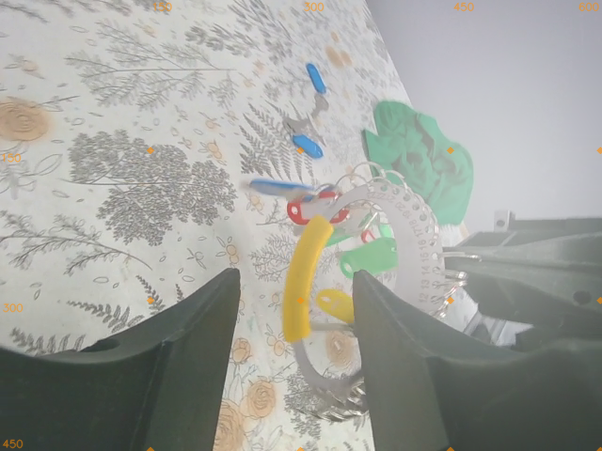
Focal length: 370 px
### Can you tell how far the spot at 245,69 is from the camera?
39.7 centimetres

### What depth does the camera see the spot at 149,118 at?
28.9 centimetres

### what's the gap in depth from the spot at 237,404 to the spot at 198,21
10.9 centimetres

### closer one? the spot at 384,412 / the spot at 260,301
The spot at 384,412

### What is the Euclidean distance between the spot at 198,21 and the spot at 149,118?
14.9 centimetres

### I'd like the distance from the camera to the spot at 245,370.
27.5 centimetres

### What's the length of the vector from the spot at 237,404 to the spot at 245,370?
2.4 centimetres

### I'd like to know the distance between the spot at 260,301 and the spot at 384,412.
21.9 centimetres

